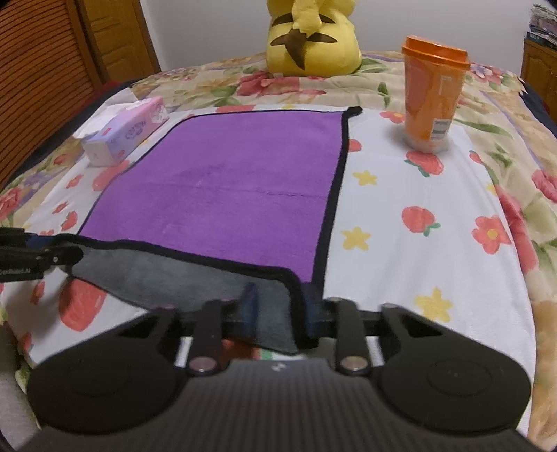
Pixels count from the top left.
camera to the point at <159, 193> distance pls
Answer in centimetres. A rough figure will do. around 27cm
What depth would a depth sensor at the camera report for the grey underside at pixel <195, 278>? Answer in centimetres. A rough figure will do. around 18cm
Please report the distance between the lens and the point at <393, 258>. Answer in centimetres. A rough figure will do. around 18cm
